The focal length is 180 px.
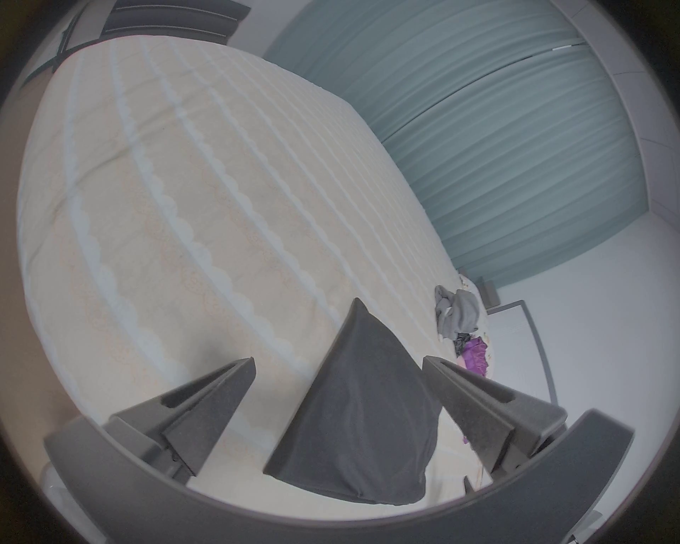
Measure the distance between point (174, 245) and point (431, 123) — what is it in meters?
1.646

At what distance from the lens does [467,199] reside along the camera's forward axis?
123.6 cm

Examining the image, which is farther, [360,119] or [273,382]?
[360,119]

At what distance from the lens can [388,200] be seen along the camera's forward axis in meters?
0.566

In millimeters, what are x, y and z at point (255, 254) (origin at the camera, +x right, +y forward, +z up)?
(-85, 176, 18)

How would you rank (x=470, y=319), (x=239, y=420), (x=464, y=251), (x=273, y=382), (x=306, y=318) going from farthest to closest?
(x=464, y=251), (x=470, y=319), (x=306, y=318), (x=273, y=382), (x=239, y=420)

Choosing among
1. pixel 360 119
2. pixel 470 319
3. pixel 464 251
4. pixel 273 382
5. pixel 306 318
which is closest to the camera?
pixel 273 382

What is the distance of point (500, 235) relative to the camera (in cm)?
124.2

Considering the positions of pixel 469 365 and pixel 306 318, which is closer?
pixel 306 318

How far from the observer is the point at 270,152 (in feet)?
0.798

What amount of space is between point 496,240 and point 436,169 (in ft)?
2.649

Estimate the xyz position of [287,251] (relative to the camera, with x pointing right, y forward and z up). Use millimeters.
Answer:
(-60, 207, 24)

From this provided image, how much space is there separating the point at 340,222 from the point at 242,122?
0.772 feet

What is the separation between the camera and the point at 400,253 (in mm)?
461

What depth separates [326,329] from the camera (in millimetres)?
208

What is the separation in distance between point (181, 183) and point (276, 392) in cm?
21.9

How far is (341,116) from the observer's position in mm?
637

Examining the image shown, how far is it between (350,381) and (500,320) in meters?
1.604

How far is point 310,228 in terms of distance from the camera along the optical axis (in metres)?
0.250

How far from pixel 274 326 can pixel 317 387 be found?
0.241 ft

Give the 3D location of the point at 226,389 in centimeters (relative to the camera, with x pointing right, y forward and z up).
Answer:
(-5.0, 6.5, -5.2)

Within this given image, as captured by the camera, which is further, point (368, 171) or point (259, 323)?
point (368, 171)

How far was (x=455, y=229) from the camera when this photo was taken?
4.624 ft
